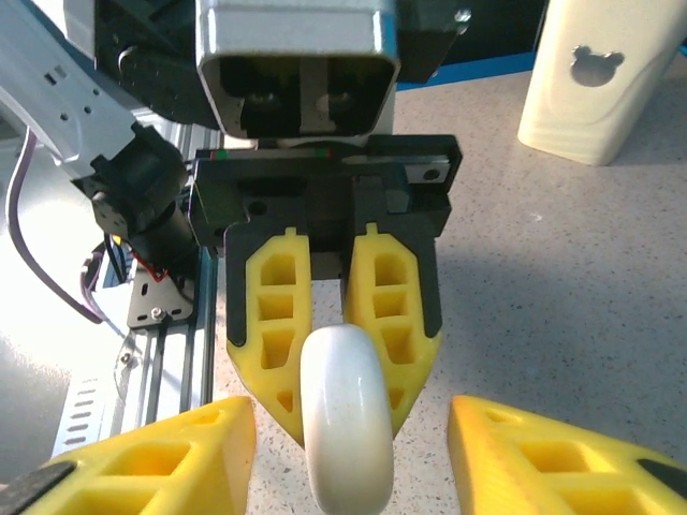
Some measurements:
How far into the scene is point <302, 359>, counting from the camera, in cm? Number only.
11.0
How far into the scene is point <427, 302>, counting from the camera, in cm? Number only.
13.0
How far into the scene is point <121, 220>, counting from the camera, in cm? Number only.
36.7
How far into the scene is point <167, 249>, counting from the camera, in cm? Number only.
42.7
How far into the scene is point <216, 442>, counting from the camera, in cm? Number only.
6.9
